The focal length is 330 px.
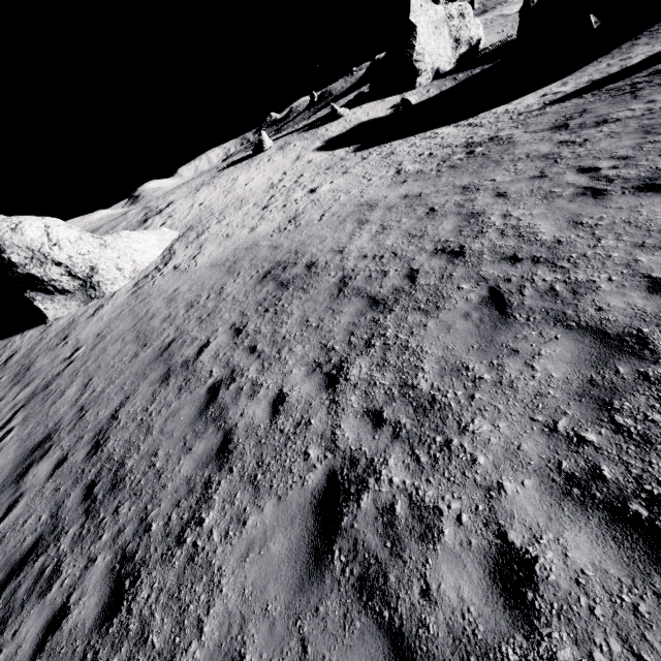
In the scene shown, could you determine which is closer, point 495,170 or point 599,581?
point 599,581

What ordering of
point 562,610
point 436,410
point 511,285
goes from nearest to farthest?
1. point 562,610
2. point 436,410
3. point 511,285

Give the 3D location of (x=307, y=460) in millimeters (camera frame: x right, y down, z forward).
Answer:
(-326, 1818, 4637)

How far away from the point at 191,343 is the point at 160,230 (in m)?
14.9

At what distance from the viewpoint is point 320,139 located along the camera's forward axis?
3234cm

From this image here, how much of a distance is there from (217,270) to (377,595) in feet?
44.6

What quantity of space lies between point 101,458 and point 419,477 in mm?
6844

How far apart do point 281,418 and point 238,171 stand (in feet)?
104

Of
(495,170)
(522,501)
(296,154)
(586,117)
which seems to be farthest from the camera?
(296,154)

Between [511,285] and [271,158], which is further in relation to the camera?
[271,158]

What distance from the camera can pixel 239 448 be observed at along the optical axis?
5441mm

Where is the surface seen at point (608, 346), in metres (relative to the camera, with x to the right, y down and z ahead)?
(3.35, 0.19, 3.98)

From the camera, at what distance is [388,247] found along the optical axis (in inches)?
366

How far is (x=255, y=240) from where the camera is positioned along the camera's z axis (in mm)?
15914

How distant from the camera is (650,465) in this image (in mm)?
2902

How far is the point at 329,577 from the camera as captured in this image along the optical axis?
3.36 m

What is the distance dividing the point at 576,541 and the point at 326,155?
30.6 metres

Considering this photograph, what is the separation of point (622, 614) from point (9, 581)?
27.0 ft

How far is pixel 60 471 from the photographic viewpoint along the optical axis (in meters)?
7.36

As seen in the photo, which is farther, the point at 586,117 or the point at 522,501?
the point at 586,117

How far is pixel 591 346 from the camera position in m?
4.09

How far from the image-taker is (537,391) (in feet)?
12.9

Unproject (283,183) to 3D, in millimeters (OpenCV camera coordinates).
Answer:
(-3490, -10931, 24547)
